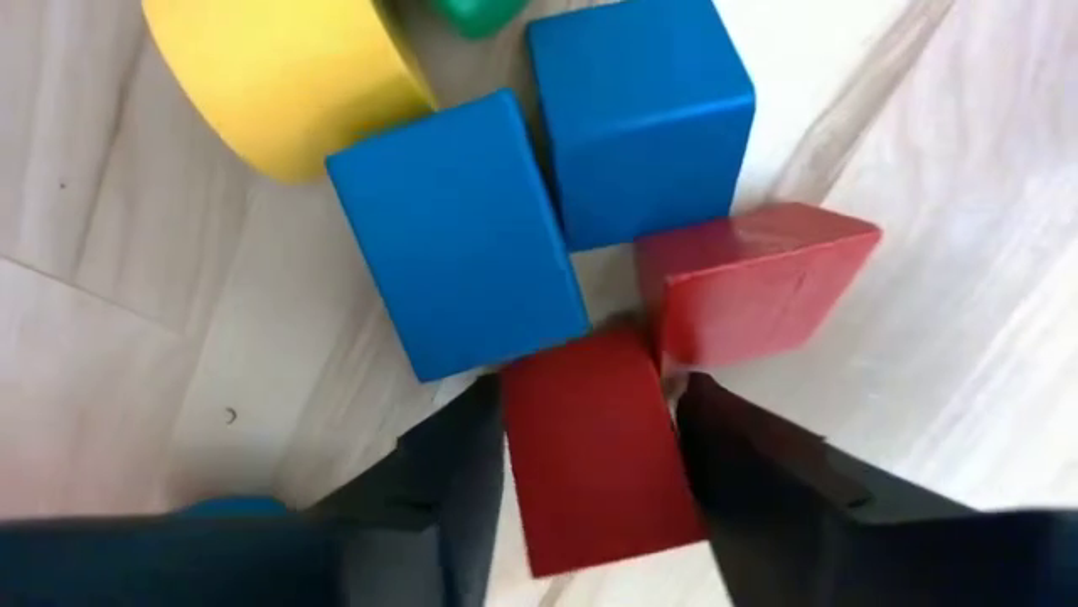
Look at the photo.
Any idea how wide the small blue block located at (440, 186) is, in cm? No need to be exact. Answer: Roughly 3 cm.
Range to the red block located at (608, 506), in cm? No need to be exact. Answer: The red block located at (608, 506) sits about 8 cm away.
What's the range from the camera to the small blue block located at (440, 186), in cm? No need to be exact. Answer: It's about 8 cm away.
